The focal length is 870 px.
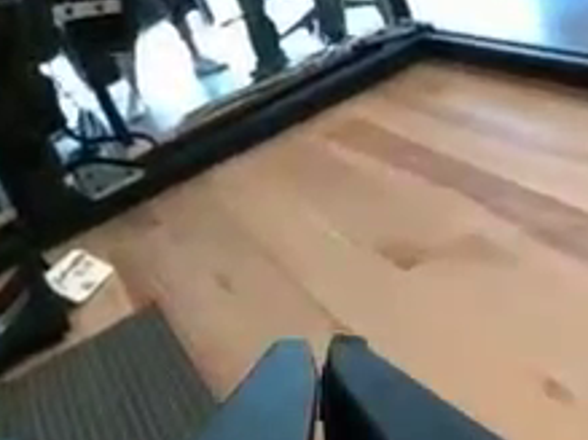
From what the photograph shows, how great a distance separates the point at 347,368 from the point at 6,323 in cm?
54.6

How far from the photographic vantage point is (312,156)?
695 mm

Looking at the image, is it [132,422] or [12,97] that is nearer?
[132,422]

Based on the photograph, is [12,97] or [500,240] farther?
[12,97]

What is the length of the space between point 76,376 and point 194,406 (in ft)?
0.35

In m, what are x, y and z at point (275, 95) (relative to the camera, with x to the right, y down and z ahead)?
(-0.018, -0.117, 0.826)

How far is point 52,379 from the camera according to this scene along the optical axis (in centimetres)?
51.7

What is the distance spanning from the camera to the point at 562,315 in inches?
15.57

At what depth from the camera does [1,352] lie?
56.8 centimetres

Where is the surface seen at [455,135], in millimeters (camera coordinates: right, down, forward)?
(113, -59, 627)

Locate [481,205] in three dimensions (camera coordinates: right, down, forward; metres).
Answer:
(0.109, -0.008, 0.515)

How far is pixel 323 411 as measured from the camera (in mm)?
90

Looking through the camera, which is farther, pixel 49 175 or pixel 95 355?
pixel 49 175

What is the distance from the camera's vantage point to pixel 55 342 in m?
0.57

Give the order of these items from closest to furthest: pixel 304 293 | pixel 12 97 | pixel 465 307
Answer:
pixel 465 307
pixel 304 293
pixel 12 97

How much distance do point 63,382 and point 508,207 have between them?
0.907 ft

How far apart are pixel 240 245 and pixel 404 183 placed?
0.382 feet

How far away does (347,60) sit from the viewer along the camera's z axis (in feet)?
2.74

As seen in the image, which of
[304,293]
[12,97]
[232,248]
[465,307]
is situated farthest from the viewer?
[12,97]

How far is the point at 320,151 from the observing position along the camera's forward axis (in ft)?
2.27

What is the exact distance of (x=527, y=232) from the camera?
1.545 feet

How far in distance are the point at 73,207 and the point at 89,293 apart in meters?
0.16

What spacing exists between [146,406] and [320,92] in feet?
1.37
